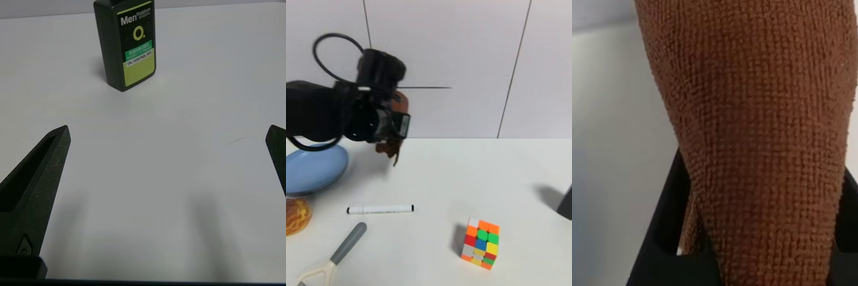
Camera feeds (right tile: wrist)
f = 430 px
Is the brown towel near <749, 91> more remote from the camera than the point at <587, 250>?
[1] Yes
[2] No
2
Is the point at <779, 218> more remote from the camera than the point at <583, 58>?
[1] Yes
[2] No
2
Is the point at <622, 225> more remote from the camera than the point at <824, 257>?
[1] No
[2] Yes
2
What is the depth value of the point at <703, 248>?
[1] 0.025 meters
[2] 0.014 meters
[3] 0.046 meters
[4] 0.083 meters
4
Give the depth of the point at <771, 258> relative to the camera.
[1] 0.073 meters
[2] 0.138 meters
1
